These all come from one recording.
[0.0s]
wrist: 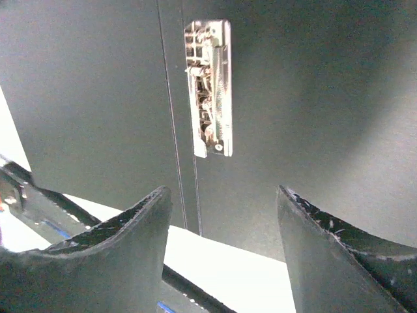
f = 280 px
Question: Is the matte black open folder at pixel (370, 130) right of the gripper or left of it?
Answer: Right

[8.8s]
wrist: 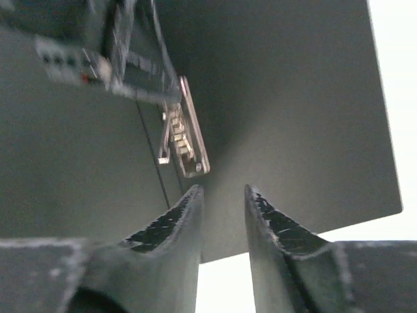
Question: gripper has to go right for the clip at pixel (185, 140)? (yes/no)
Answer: No

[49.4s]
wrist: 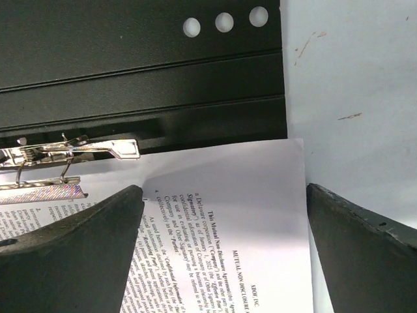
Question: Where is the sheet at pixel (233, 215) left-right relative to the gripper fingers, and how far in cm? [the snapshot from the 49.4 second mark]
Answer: 0.5 centimeters to the right

